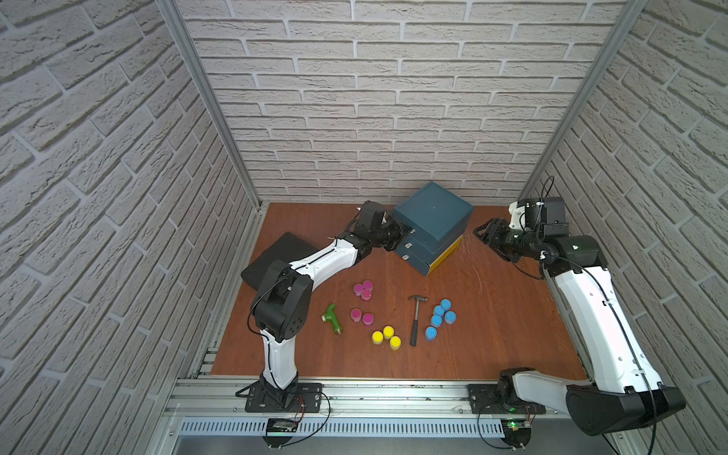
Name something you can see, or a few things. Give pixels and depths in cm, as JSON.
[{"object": "steel claw hammer", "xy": [418, 298], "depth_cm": 93.4}, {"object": "green toy drill", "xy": [330, 316], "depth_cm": 88.8}, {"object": "black tool case", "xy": [272, 252], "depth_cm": 101.3}]
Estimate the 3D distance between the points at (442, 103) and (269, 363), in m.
0.91
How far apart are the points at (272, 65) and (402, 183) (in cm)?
63.2
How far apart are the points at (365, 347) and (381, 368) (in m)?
0.08
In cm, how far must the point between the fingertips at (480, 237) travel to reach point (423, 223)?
19.3
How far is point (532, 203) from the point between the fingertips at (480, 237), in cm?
20.7
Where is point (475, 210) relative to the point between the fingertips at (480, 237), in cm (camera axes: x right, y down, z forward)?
5.8, -8.5, 19.5
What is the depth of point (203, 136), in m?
0.88
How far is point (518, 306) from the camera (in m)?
0.94
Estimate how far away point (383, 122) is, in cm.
97.5
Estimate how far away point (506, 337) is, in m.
0.87
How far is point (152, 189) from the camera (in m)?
0.67
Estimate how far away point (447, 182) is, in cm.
118.6
